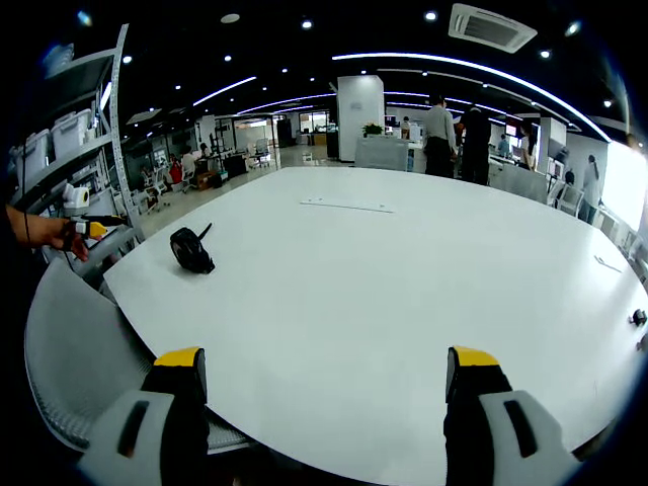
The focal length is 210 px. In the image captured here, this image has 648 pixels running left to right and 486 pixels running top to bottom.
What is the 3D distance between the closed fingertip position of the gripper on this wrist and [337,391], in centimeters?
11.2

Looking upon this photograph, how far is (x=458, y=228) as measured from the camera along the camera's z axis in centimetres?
48.9

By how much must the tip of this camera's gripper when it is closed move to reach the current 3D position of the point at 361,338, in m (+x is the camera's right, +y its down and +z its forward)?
(0.040, 0.050, 0.126)

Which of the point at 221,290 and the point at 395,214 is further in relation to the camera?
the point at 395,214

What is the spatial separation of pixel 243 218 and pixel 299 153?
16.460 ft

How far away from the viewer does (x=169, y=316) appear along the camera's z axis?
0.28 meters

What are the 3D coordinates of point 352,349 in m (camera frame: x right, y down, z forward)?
(0.032, 0.121, 0.239)

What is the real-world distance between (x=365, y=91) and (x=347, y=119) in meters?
0.84

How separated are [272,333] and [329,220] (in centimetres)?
35.3

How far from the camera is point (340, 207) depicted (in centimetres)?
63.0

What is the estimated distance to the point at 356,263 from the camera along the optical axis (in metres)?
0.39

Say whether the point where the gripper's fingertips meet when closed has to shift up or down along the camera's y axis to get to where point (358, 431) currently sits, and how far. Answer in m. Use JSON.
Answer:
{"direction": "down", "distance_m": 0.114}

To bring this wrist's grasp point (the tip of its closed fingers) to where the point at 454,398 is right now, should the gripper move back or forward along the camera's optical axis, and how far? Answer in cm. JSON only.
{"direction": "back", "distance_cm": 6.6}

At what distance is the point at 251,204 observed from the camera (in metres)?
0.72

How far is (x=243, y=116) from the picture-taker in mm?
4908

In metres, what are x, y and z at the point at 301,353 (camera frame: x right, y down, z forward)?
(-0.031, 0.125, 0.237)

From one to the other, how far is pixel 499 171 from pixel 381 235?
2616 mm

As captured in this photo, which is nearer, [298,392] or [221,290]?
[298,392]

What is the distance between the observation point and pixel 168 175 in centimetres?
366.1

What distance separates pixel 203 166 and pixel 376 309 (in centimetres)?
495.8

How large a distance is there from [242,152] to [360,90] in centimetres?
321.4

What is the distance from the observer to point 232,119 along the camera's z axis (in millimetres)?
4849

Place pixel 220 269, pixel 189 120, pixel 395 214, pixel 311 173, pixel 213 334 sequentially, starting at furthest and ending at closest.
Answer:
pixel 189 120
pixel 311 173
pixel 395 214
pixel 220 269
pixel 213 334

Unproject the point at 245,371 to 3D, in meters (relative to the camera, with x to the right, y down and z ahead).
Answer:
(-0.097, 0.145, 0.214)

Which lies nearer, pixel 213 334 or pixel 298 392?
pixel 298 392

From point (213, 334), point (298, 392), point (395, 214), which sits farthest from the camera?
point (395, 214)

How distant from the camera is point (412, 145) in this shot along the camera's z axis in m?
2.72
